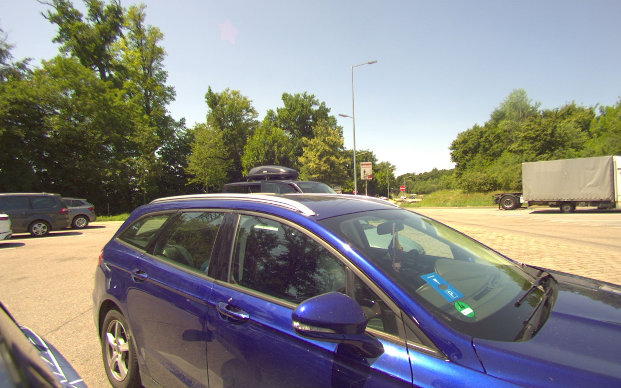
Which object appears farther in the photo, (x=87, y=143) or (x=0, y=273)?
(x=87, y=143)

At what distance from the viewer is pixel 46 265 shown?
285 inches

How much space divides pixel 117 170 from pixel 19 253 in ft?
69.6

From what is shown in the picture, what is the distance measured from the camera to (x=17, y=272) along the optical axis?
664cm

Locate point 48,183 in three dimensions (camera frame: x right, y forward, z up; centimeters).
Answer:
(-1933, 2422, 71)

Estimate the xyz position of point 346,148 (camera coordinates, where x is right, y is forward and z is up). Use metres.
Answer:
(3.08, 24.44, 3.29)

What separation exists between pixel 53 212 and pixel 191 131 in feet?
120

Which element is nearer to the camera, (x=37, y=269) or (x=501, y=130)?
(x=37, y=269)

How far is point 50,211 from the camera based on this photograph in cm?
1291

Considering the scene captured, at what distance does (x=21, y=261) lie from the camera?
25.8 feet

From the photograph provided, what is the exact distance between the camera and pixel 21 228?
12.3 meters

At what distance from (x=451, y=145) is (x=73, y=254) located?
1987 inches

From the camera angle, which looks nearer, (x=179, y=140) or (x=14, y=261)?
(x=14, y=261)

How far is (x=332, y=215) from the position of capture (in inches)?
99.1

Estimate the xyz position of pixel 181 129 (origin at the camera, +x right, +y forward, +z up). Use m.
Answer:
(-16.48, 42.98, 8.19)

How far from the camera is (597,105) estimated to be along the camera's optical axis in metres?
39.1

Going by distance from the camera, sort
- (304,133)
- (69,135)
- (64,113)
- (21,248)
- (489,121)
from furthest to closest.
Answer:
(304,133) > (489,121) > (64,113) > (69,135) > (21,248)

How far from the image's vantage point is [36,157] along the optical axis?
75.3 ft

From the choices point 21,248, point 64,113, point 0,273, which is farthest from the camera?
point 64,113

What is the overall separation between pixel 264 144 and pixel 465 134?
1318 inches

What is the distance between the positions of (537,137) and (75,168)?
45.3 m

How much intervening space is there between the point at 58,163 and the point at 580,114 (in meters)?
54.3

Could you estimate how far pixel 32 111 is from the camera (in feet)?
82.7
